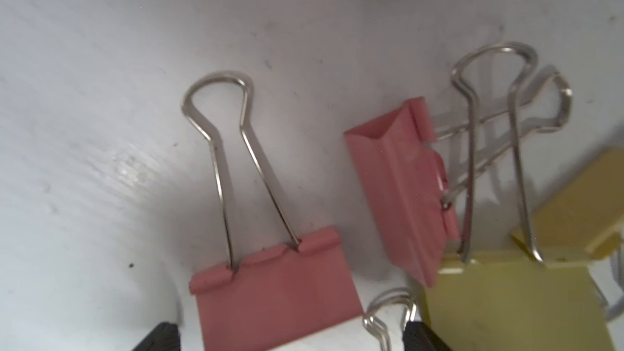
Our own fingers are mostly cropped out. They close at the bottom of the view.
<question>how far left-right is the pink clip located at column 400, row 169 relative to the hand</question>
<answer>Right 3.0 cm.</answer>
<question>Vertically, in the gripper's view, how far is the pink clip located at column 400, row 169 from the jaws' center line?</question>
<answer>Up 5.2 cm.</answer>
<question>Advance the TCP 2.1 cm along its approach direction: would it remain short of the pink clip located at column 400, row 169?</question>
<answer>Nope.</answer>
